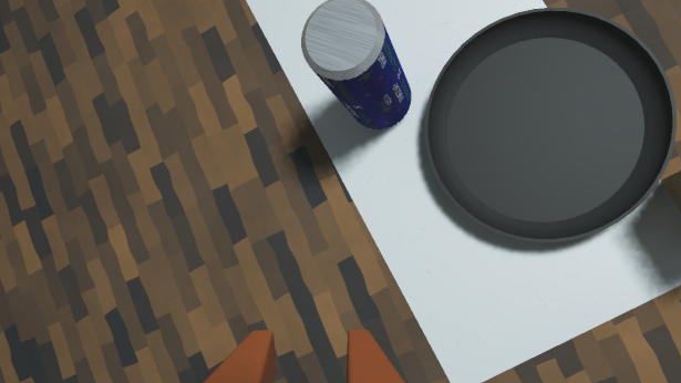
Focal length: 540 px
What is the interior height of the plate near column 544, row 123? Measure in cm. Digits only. 1.7
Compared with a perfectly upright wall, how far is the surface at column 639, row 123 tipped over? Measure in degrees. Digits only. 88
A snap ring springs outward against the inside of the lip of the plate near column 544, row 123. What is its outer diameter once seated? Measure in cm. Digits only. 17.4
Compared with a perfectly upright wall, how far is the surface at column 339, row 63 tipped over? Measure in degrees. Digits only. 90
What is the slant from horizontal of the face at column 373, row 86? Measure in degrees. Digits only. 90
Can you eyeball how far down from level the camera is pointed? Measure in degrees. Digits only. 73
